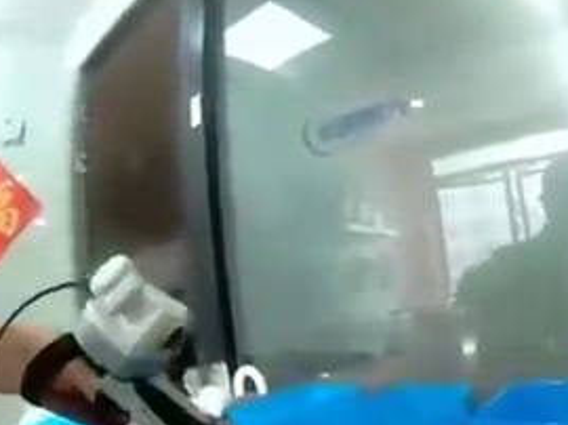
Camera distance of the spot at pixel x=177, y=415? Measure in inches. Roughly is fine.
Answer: 12
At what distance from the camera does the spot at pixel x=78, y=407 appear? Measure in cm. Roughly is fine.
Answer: 28
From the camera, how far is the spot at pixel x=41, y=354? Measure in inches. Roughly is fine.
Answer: 11
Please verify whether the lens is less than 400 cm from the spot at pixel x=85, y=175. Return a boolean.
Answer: True
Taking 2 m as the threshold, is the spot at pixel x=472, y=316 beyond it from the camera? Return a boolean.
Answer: False
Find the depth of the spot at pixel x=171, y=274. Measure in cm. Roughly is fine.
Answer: 139
